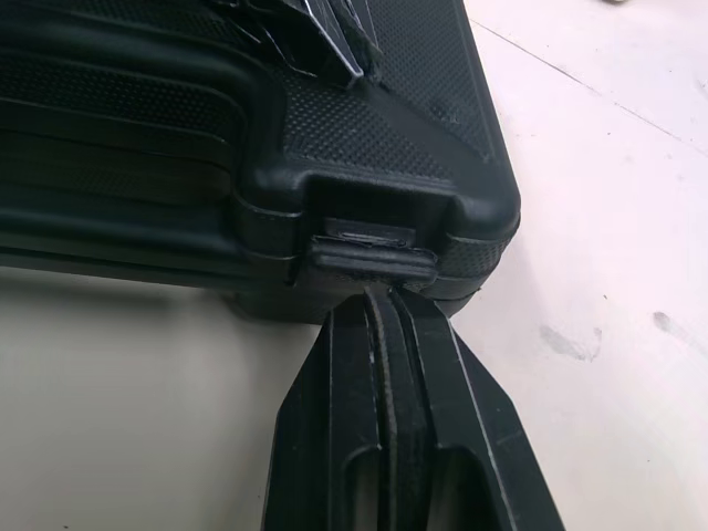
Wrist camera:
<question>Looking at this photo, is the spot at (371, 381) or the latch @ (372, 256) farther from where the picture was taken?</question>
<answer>latch @ (372, 256)</answer>
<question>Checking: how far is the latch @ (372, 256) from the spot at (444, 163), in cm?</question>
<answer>2.7</answer>
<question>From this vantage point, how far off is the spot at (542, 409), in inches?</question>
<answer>5.3</answer>
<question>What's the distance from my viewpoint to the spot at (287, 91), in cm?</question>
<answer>9.7</answer>
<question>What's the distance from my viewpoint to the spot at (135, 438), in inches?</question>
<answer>4.2</answer>
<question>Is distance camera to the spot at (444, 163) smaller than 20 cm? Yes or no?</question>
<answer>yes</answer>
